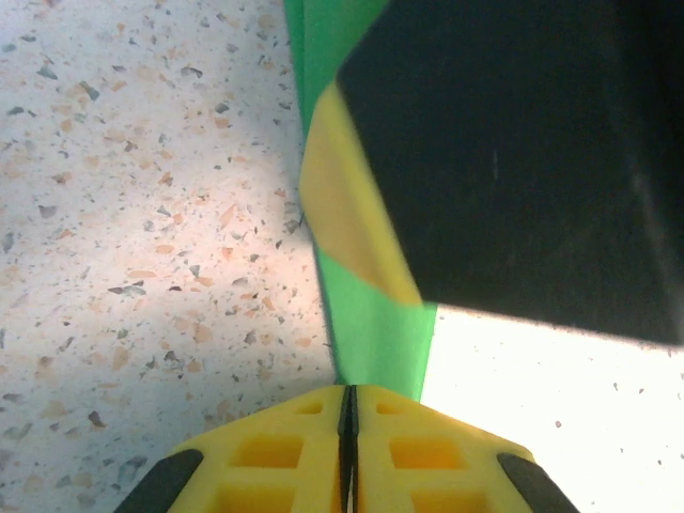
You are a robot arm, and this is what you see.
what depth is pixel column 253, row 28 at 10.1 cm.
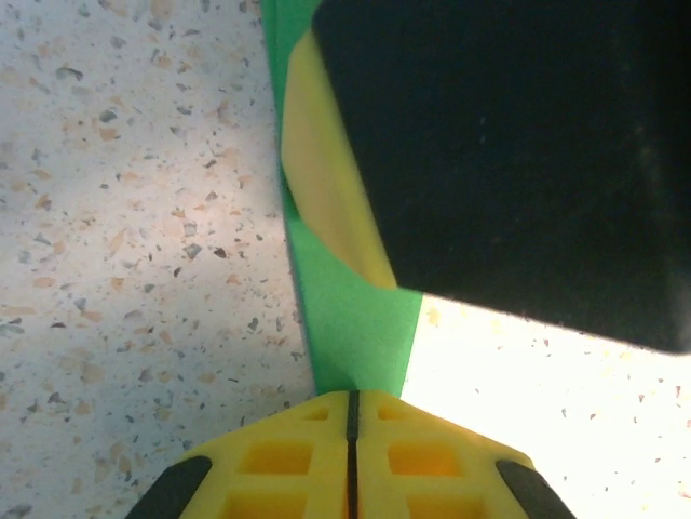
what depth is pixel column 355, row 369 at 9.4 cm.
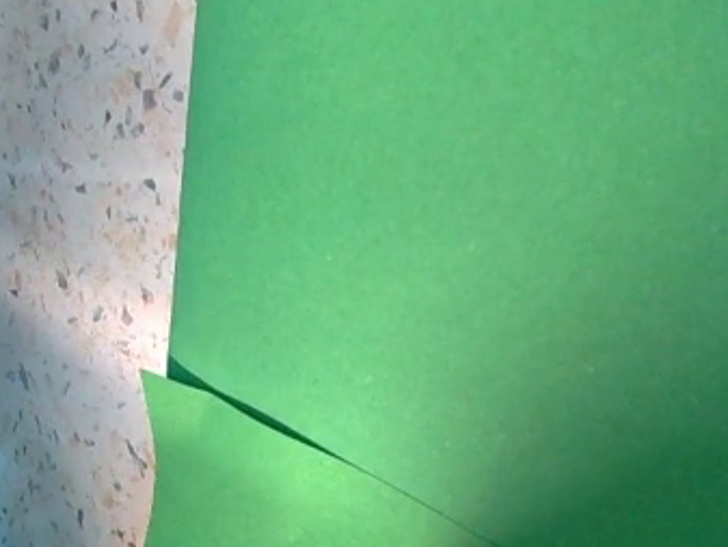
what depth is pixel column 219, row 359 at 11.6 cm.
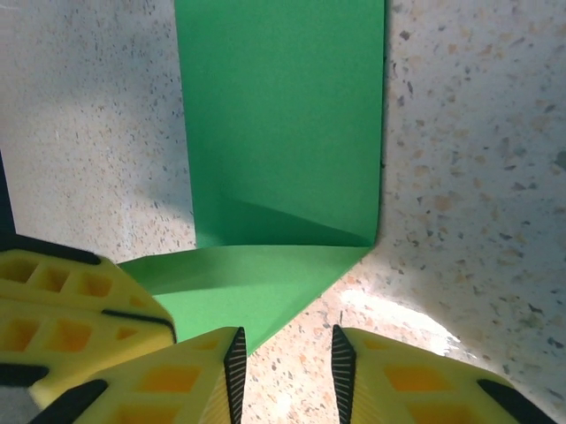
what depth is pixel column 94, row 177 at 27.2 cm.
